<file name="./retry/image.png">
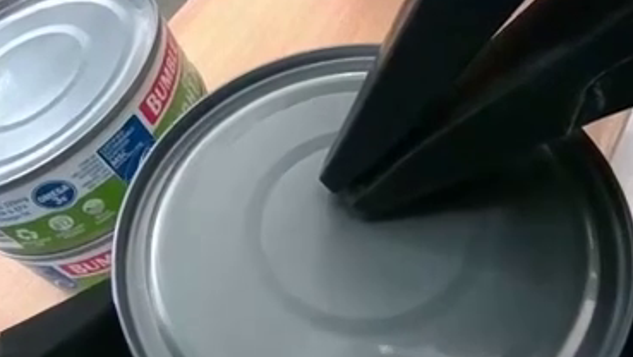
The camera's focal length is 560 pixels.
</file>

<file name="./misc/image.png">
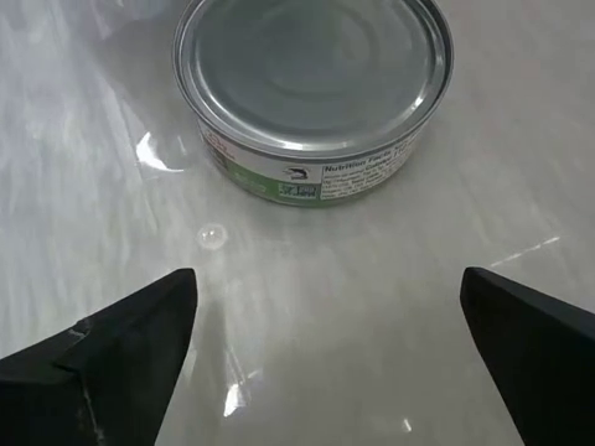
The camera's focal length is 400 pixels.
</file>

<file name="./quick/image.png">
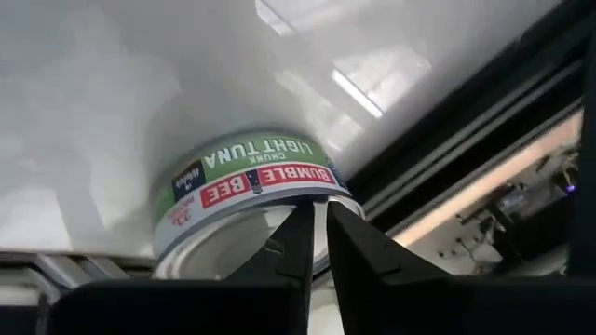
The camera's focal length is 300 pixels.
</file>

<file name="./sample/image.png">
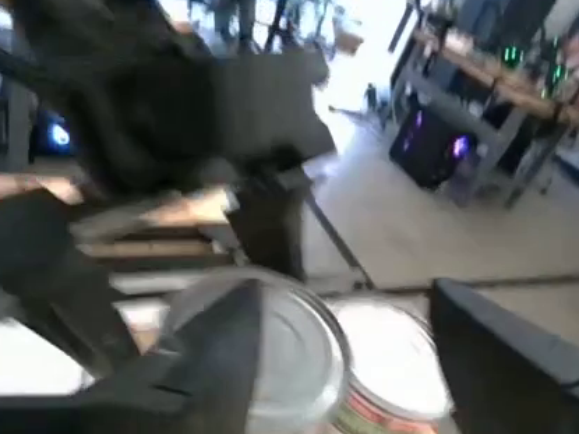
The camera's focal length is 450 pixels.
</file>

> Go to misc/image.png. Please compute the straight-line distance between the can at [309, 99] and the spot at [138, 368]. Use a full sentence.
From the can at [309, 99] to the spot at [138, 368] it is 88mm.
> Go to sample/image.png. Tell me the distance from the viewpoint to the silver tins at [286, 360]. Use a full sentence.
From the lens, the silver tins at [286, 360] are about 197mm away.
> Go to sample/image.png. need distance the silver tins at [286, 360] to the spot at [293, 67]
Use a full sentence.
The real-world distance between the silver tins at [286, 360] and the spot at [293, 67] is approximately 120mm.
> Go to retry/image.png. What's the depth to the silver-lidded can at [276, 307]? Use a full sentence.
The camera is separated from the silver-lidded can at [276, 307] by 93mm.
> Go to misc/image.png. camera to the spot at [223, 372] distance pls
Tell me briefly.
The depth at the spot at [223, 372] is 125mm.
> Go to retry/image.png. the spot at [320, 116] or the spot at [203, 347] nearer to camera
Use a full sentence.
From the camera's viewpoint, the closer of the spot at [320, 116] and the spot at [203, 347] is the spot at [203, 347].
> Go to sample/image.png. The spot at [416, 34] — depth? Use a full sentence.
The distance from the camera to the spot at [416, 34] is 3296mm.
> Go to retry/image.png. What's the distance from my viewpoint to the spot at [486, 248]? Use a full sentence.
The estimated depth of the spot at [486, 248] from the camera is 94mm.
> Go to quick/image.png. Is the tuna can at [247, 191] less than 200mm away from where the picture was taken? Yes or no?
Yes.
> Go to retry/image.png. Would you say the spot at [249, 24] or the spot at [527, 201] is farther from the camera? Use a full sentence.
Between the spot at [249, 24] and the spot at [527, 201], the one lying at greater depth is the spot at [249, 24].
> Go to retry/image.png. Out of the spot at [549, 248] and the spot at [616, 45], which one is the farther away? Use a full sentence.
Of the spot at [549, 248] and the spot at [616, 45], the one sitting further away is the spot at [549, 248].
